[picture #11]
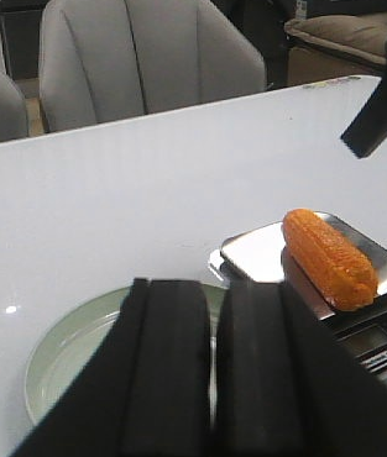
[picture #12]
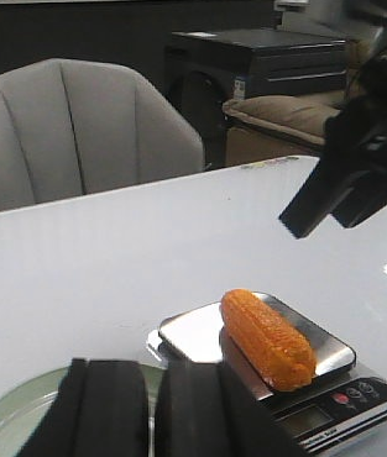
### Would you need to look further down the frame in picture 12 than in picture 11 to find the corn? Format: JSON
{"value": "yes"}

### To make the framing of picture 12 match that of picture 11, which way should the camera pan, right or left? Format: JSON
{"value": "left"}

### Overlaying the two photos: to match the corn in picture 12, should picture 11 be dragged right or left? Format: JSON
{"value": "left"}

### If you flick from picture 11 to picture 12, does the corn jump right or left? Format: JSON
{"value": "left"}

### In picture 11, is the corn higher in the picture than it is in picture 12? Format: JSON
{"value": "yes"}

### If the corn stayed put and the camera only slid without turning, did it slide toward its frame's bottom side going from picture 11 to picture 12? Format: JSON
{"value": "no"}

